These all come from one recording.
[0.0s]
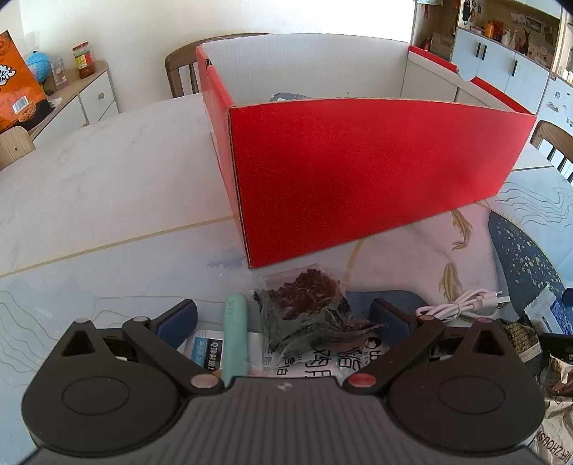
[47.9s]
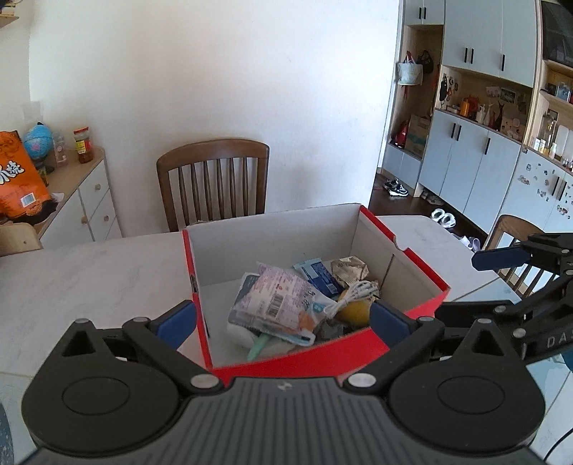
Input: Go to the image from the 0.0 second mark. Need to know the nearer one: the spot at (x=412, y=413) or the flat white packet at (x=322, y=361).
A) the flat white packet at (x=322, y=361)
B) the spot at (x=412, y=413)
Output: B
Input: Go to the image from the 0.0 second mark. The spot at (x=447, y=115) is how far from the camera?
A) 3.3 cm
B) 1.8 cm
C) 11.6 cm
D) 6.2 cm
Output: C
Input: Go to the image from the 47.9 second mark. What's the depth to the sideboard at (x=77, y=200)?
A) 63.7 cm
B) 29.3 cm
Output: A
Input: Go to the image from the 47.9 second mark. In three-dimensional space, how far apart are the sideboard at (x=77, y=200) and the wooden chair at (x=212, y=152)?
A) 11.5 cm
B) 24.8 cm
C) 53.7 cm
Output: C
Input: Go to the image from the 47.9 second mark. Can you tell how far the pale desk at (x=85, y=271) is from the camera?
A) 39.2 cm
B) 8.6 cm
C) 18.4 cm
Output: A
